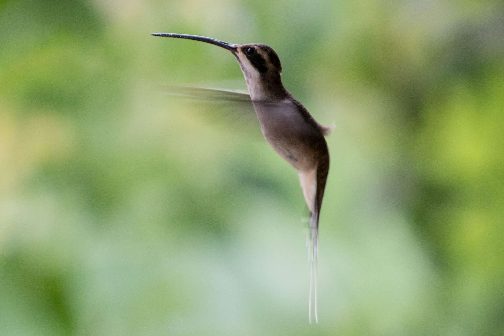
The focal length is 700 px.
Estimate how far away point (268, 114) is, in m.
0.310
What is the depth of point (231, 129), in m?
0.319
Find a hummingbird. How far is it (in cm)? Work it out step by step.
Position in the image: (282, 127)
Edges: (244, 45), (316, 321)
Size in pixels = √((316 − 244)² + (321 − 45)²) = 285 px
Real size ≈ 13.2 cm
Depth = focal length × real size ÷ size in pixels = 700 × 13.2 ÷ 285 = 32.4 cm
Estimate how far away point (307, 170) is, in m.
0.355
